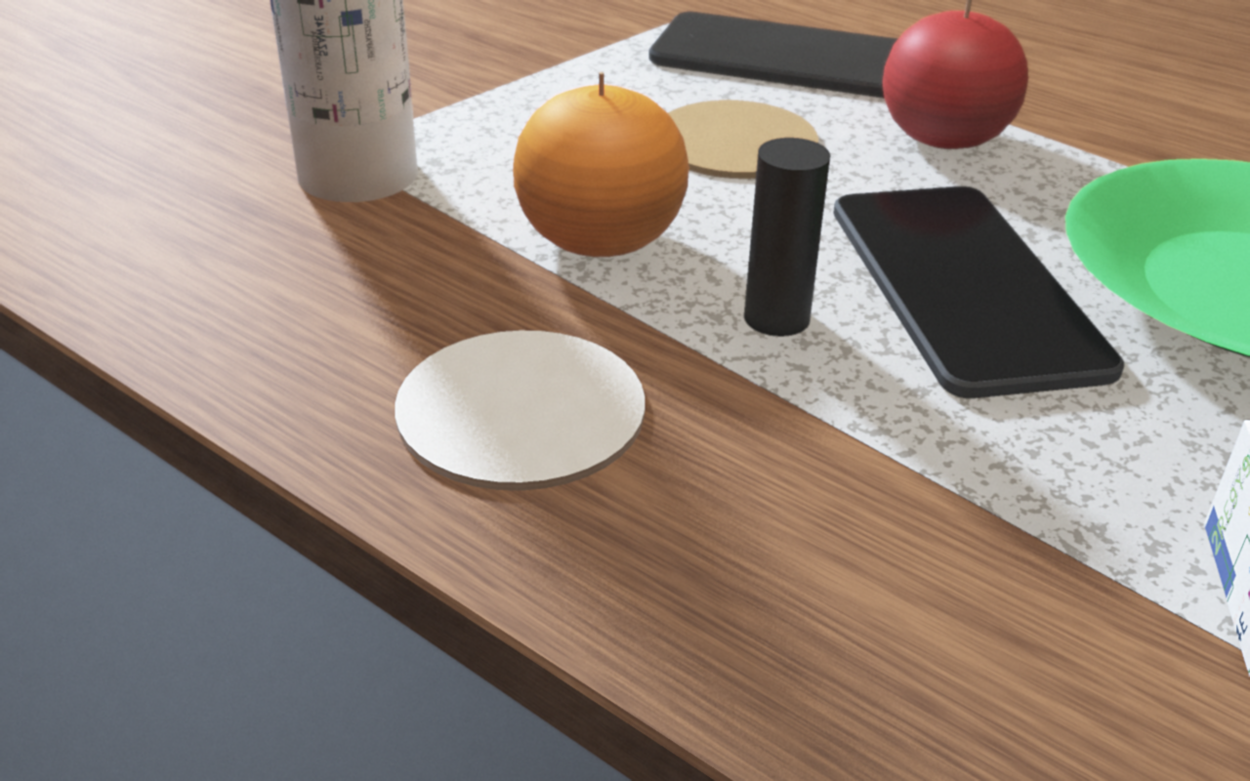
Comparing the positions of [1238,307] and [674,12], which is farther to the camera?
[674,12]

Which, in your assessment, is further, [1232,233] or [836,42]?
[836,42]

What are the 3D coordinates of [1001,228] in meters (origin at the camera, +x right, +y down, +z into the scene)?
(0.175, -0.075, 0.590)

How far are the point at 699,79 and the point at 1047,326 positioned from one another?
29.7 centimetres

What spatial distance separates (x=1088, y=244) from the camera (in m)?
0.560

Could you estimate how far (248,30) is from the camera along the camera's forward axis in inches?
31.19

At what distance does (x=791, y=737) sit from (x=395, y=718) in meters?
0.884

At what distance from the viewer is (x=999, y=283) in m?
0.552

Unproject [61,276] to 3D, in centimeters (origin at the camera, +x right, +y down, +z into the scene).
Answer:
(-24.8, -5.0, 56.0)

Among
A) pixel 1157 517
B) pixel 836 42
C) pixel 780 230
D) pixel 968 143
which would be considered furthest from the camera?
pixel 836 42

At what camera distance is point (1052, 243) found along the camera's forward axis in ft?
1.957

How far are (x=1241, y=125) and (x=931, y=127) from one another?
0.643 ft

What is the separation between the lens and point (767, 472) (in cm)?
46.2

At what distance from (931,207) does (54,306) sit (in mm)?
397

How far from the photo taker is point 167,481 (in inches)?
56.97

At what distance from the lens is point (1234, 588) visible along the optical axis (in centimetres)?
40.7

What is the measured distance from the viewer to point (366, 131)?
59.8 cm
